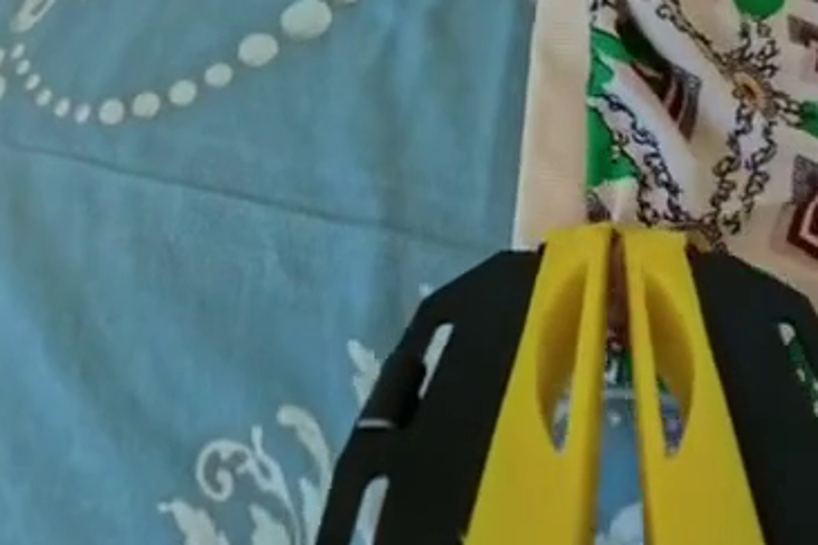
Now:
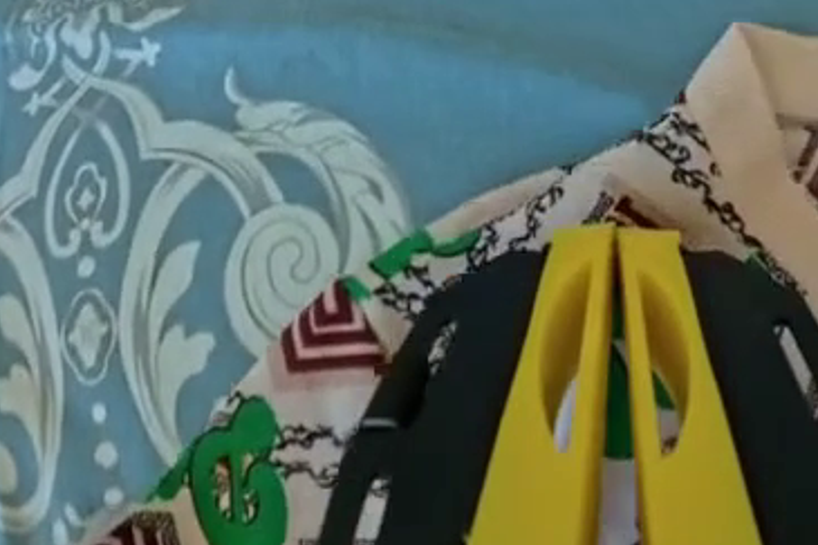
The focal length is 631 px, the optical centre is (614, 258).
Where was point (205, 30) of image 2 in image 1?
out of view
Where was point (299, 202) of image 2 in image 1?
out of view
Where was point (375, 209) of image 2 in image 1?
out of view
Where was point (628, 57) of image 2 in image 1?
out of view
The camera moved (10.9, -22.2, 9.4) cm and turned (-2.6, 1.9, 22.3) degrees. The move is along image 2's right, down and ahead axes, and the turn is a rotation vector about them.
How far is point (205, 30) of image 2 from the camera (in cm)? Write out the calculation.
Same point in image 1: out of view, so can't triangulate
Depth by eye ≈ 21.1 cm
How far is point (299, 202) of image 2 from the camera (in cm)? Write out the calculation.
Same point in image 1: out of view, so can't triangulate
Depth by eye ≈ 19.2 cm
